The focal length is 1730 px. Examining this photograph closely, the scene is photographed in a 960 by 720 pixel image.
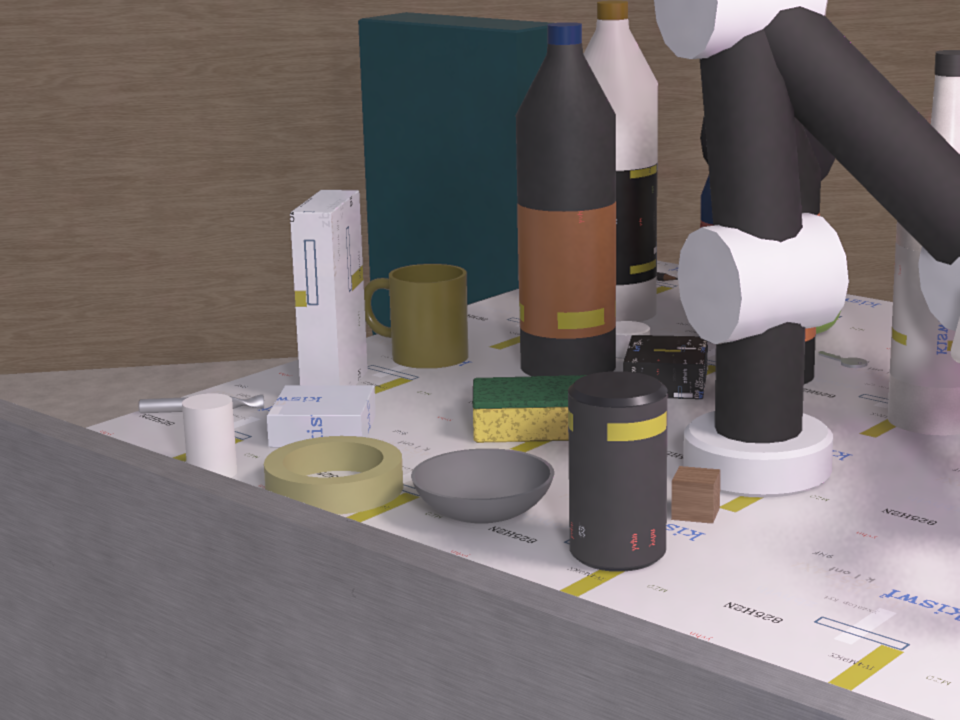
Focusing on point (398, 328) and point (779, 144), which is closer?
point (779, 144)

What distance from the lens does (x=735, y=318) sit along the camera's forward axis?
1235mm

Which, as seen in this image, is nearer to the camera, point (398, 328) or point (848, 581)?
point (848, 581)

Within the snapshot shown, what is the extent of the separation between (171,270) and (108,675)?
3.78 meters

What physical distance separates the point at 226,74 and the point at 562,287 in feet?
10.38

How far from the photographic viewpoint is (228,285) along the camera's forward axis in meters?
4.69

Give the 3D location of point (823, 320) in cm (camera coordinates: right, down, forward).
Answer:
(25.4, -2.9, 127.9)

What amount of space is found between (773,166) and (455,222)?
6.588 feet

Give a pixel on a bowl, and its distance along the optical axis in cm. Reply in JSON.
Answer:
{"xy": [482, 482], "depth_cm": 129.5}

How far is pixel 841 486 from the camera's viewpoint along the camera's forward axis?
129.3 centimetres

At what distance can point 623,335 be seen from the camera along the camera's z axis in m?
1.60

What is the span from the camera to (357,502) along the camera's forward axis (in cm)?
126.6

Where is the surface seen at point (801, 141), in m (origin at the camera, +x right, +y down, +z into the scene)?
(0.273, -0.186, 1.471)

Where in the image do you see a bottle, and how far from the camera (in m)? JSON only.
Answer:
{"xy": [566, 215], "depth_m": 1.505}

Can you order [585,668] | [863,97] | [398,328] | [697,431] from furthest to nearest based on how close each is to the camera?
[398,328], [697,431], [863,97], [585,668]

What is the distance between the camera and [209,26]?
14.712ft

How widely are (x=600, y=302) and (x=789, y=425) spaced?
298 millimetres

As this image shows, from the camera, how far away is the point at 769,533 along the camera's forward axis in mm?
1212

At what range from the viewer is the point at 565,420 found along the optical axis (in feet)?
4.58
